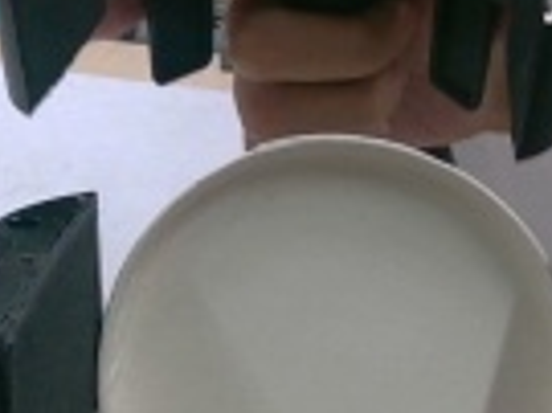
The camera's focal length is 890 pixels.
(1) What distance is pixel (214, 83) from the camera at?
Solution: 61.0cm.
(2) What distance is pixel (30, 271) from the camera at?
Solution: 7.8cm.
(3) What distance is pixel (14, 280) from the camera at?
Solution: 7.6cm.
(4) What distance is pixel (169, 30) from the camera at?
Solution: 20.7cm.
